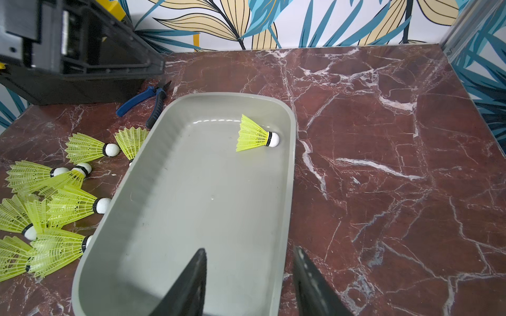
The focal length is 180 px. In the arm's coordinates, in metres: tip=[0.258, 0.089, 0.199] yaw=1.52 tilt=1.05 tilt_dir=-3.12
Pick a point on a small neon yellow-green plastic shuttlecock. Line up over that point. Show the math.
Small neon yellow-green plastic shuttlecock: pixel (58, 246)
Going straight down, the gripper lands at: (265, 272)
Offset right in the image ≈ -0.321 m
Offset up in the image ≈ 0.029 m
Image right, in the arm's axes = (cos(yaw), sin(yaw)) = (cos(1.52), sin(1.52)) = (0.051, 0.999)
Image up, in the arm's axes = (-sin(yaw), cos(yaw)) = (-0.999, 0.051)
Move = offset right × image right + offset up × image up = -0.321 × (0.051, 0.999) + 0.029 × (-0.999, 0.051) = (-0.045, -0.319) m
New position = tip + move = (0.258, 0.089) + (-0.045, -0.319) = (0.213, -0.230) m
Distance to move = √((-0.045)² + (-0.319)²) = 0.322 m
Lined up to begin with (within 0.02 m)? 0.322 ≥ 0.02, so no
